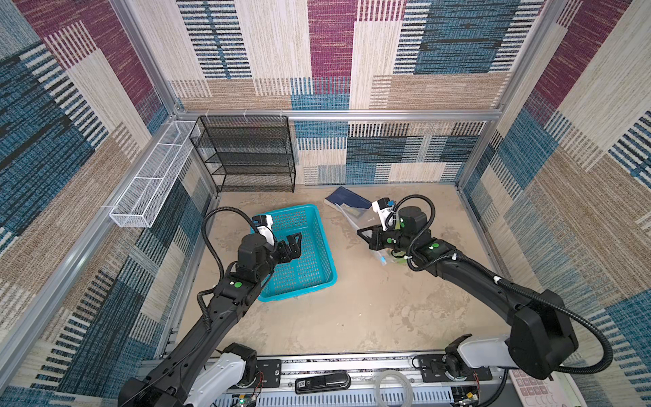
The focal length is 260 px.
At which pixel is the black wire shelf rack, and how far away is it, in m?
(241, 154), 1.120 m
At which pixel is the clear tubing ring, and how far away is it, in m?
(384, 372), 0.717 m
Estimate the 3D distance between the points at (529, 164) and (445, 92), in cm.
37.2
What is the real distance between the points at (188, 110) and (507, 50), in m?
1.096
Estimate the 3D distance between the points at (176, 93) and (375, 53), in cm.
69.2
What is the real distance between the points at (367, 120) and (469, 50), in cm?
38.8
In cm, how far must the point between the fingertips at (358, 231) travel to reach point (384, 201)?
13.8
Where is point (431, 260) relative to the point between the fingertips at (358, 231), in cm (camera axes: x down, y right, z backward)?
5.1, 14.6, 21.2
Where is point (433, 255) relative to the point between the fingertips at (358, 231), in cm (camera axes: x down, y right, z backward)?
3.7, 14.9, 21.7
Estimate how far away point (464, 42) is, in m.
0.793
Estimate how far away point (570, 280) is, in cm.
70.8
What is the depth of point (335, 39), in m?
0.780
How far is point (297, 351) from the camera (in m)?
0.794
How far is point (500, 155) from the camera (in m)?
0.979
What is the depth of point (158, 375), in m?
0.412
